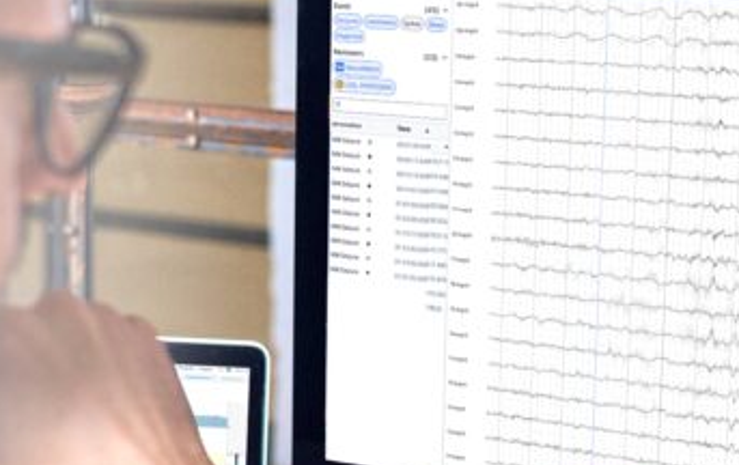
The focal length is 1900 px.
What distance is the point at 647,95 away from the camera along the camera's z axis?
0.80 metres

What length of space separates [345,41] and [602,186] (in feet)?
0.50

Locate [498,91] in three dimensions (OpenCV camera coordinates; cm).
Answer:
(6, -6, 84)

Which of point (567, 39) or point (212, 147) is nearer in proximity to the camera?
point (212, 147)

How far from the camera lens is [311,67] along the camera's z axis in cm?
90

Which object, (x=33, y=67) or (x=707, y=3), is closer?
(x=33, y=67)

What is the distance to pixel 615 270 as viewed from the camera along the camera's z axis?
82cm

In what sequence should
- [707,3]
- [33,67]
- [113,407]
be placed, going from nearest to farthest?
[33,67] → [113,407] → [707,3]

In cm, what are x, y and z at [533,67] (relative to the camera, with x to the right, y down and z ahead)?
(7, -7, 83)

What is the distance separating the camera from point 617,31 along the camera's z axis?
31.9 inches

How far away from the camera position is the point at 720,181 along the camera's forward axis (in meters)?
0.79

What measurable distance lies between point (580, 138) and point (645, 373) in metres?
0.11

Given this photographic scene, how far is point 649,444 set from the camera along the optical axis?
816 mm

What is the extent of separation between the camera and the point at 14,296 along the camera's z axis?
31cm

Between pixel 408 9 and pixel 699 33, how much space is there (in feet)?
0.48

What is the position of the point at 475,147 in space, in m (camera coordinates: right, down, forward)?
(0.05, -0.04, 0.85)

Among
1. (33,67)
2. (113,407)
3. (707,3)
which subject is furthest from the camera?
(707,3)

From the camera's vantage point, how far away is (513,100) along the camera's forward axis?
32.9 inches

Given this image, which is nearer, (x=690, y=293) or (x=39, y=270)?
(x=39, y=270)

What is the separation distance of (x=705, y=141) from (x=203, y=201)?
0.42 m

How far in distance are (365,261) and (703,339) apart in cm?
18

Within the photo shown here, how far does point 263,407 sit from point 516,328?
15cm

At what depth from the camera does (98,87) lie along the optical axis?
0.31 metres
